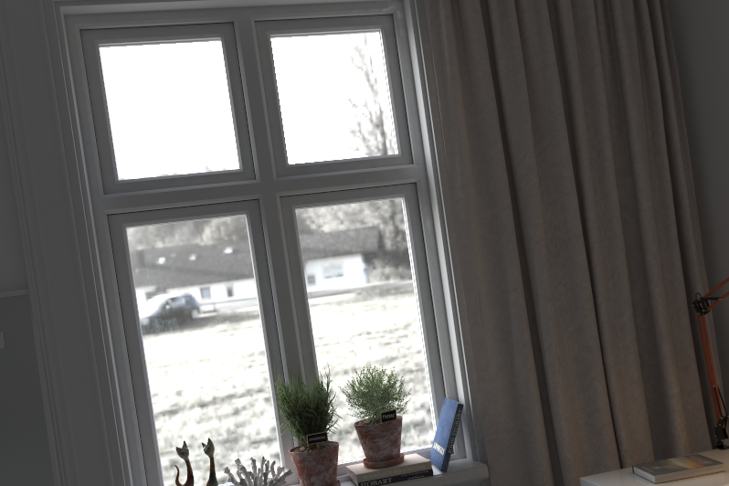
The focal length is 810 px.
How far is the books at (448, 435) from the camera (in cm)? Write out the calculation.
Edges: (455, 400), (437, 468)
Physical size: about 22.8 cm
Apparent size = sqrt((455 - 437)^2 + (468 - 400)^2) = 70 px
Distance from the camera = focal length * physical size / apparent size = 810 * 22.8 / 70 = 263.8 cm
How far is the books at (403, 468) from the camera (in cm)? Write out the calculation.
Edges: (348, 475), (429, 459)
Physical size: about 26.0 cm
Apparent size = sqrt((429 - 348)^2 + (475 - 459)^2) = 83 px
Distance from the camera = focal length * physical size / apparent size = 810 * 26.0 / 83 = 253.7 cm
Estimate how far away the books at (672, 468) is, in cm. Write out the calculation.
Edges: (639, 476), (721, 462)
Physical size: about 23.7 cm
Apparent size = sqrt((721 - 639)^2 + (476 - 462)^2) = 83 px
Distance from the camera = focal length * physical size / apparent size = 810 * 23.7 / 83 = 231.3 cm
